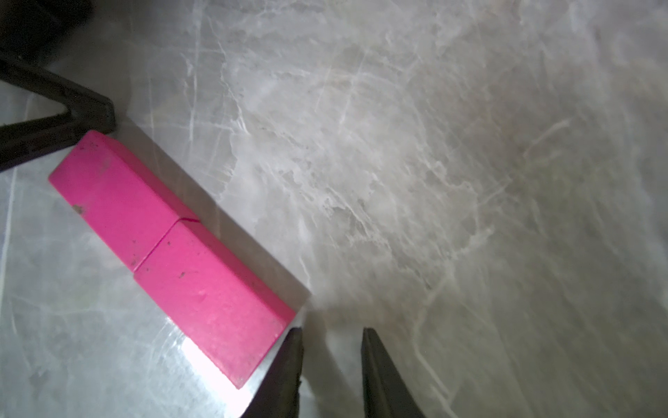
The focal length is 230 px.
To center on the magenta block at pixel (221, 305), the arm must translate left.
